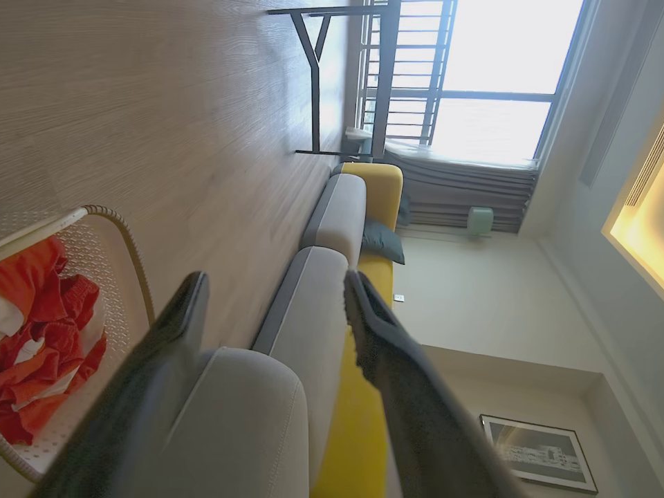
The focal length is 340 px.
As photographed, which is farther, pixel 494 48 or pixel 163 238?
pixel 494 48

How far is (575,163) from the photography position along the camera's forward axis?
10.688 feet

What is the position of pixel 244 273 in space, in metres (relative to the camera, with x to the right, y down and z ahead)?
(-0.337, 0.094, 1.266)

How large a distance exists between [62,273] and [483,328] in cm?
282.6

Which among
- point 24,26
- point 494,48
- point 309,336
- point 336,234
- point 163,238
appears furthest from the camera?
point 494,48

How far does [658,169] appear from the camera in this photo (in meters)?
2.510

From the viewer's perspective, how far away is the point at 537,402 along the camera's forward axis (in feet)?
8.606

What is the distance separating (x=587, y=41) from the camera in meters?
2.751

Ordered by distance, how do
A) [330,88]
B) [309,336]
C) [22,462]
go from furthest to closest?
[330,88], [309,336], [22,462]

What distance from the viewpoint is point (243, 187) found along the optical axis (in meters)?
1.155

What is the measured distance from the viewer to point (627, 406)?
2.308 m

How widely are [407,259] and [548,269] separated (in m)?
1.290

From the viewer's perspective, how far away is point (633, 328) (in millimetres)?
2520

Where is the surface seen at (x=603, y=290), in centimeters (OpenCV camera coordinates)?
(209.2, 32.2, 286.4)

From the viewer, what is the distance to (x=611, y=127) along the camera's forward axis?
2892 mm

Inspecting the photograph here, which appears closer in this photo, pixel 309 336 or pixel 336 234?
pixel 309 336

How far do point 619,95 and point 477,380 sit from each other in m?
2.473

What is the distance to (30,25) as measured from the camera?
0.375m

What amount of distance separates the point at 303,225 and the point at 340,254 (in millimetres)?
398

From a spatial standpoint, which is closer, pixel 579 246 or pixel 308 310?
pixel 308 310

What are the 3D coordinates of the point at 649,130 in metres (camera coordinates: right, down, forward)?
(2.156, -0.810, 2.472)

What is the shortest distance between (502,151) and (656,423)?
252.7cm

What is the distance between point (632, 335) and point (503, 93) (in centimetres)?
228.1
